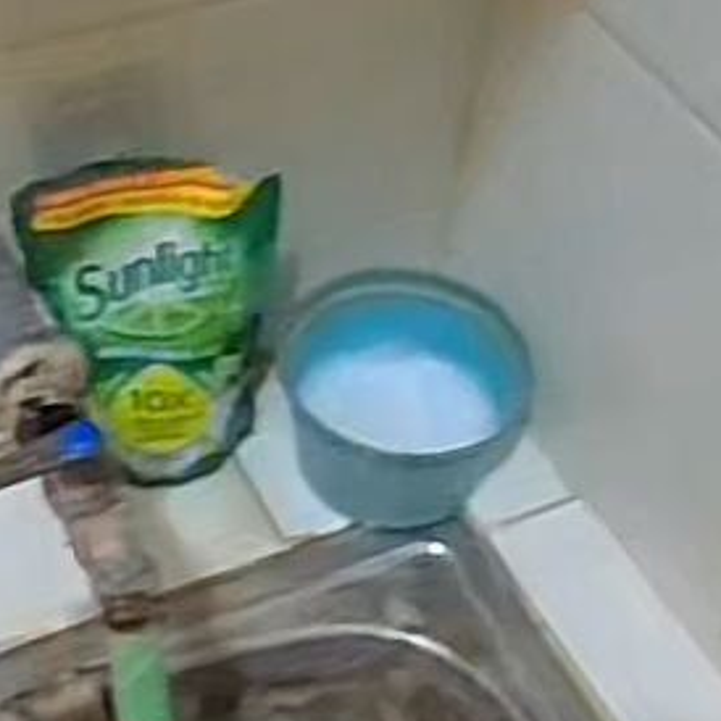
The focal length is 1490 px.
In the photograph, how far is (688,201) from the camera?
661 millimetres

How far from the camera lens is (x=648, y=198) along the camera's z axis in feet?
2.21

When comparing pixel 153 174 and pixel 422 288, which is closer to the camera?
pixel 153 174

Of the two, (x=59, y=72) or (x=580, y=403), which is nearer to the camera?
(x=59, y=72)

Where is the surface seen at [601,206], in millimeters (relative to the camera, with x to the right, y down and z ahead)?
(111, -71, 688)

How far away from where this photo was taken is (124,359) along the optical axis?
2.088 feet

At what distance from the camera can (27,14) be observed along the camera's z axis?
52.7cm

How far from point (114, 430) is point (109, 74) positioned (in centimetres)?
17.8

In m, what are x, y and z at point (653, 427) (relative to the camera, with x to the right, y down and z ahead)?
(0.137, 0.031, 0.698)

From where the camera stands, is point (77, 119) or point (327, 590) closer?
point (77, 119)

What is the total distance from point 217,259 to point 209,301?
0.076ft

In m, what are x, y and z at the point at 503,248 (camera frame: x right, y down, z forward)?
(0.069, -0.054, 0.720)

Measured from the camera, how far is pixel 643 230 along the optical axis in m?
0.68

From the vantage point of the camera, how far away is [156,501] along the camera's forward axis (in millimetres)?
688

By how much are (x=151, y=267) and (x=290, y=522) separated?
150 millimetres

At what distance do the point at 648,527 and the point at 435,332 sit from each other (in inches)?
5.42

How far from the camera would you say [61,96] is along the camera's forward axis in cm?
55.1

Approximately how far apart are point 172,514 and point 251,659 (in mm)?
76

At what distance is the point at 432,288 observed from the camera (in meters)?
0.71

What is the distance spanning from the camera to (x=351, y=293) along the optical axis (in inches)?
28.51

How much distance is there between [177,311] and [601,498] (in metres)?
0.23
